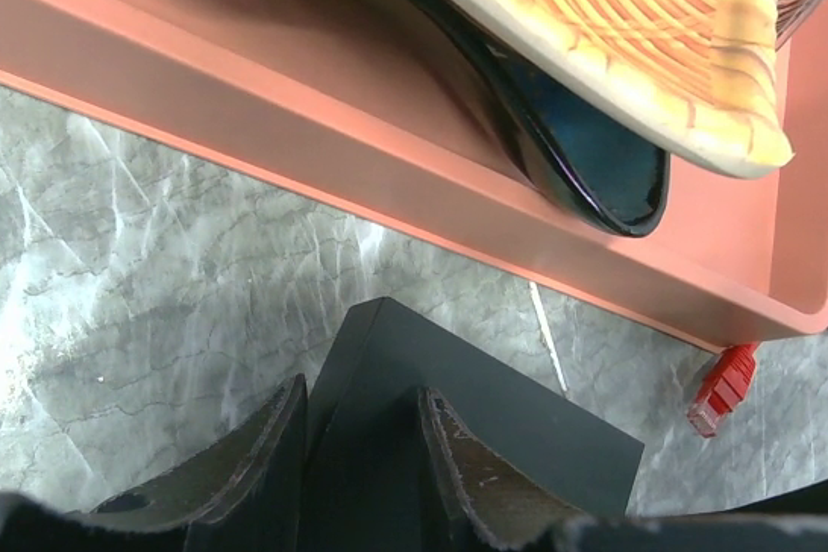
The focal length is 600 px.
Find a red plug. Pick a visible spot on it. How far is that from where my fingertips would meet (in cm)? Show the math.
Where the fingertips would meet: pixel (367, 400), depth ≈ 14.9 cm
Red plug: pixel (724, 387), depth ≈ 21.9 cm
Forward = object depth - fingertip depth = 21.9 - 14.9 = 7.0 cm
Right of the fingertips ≈ 13.0 cm
Down from the fingertips ≈ 0.4 cm
Straight-line distance = √(forward² + right² + down²) = √(7.0² + 13.0² + 0.4²) = 14.8 cm
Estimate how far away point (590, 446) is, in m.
0.175
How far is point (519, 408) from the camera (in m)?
0.164
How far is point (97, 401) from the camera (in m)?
0.144
